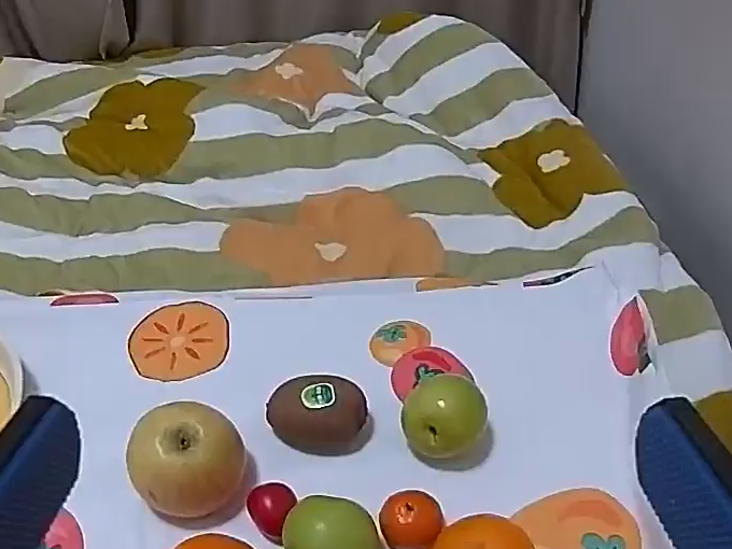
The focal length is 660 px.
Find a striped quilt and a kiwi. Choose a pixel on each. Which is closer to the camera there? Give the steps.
Striped quilt: pixel (407, 148), depth ≈ 98.0 cm
Kiwi: pixel (311, 410), depth ≈ 40.1 cm
Compare the depths: 40.1 < 98.0
Closer to the camera: kiwi
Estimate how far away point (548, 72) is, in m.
1.52
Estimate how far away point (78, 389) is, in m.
0.45
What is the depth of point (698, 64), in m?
1.01
